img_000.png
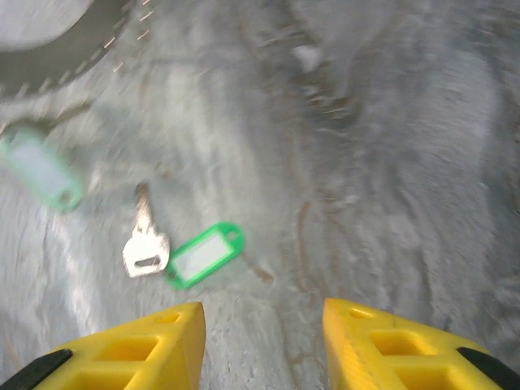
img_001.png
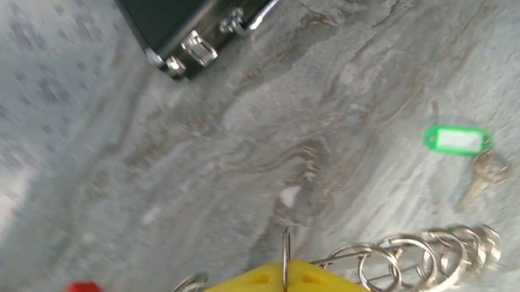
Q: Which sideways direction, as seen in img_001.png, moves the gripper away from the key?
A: Left
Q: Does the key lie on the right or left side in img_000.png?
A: Left
